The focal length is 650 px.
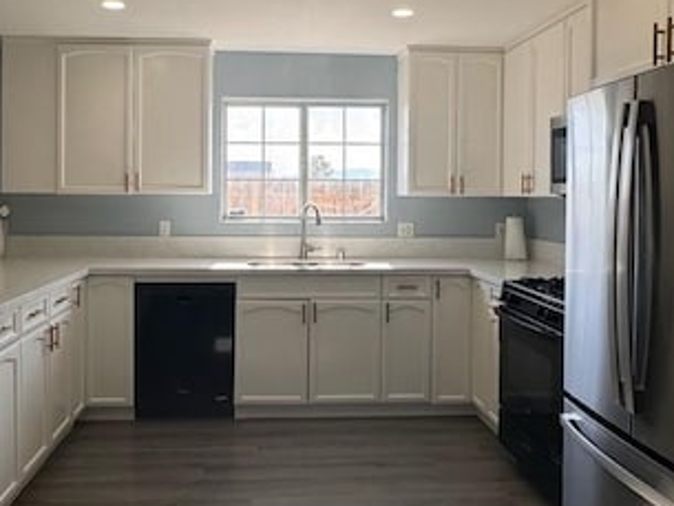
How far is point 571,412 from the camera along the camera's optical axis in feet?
7.36

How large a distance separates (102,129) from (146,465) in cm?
201

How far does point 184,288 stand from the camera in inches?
149

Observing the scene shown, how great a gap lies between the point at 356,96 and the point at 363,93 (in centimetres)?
5

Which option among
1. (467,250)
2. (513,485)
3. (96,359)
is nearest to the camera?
(513,485)

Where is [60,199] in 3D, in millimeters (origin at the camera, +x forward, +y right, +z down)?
(4273, -1873, -368)

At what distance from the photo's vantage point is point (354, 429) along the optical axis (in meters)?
3.78

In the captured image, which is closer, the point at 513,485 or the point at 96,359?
the point at 513,485

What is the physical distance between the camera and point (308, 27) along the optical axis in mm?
3620

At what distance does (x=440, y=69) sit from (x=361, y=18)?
2.92 ft

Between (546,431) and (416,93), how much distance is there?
2.24 metres

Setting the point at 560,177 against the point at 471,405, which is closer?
the point at 560,177

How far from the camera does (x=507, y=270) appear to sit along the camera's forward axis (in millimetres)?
3947

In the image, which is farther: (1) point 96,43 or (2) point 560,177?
(1) point 96,43

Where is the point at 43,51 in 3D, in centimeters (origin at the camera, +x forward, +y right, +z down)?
(382, -182, -125)

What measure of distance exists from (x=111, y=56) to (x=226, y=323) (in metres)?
1.79

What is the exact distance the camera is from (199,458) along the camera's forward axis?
10.9ft

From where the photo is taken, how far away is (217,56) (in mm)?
4319

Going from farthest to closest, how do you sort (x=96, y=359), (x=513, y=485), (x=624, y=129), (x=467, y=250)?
(x=467, y=250)
(x=96, y=359)
(x=513, y=485)
(x=624, y=129)

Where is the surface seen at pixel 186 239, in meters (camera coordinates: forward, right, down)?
(4.38, -1.03, -0.10)

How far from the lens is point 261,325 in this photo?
3.84 meters

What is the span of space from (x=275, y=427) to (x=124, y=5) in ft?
7.98

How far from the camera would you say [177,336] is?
3785mm
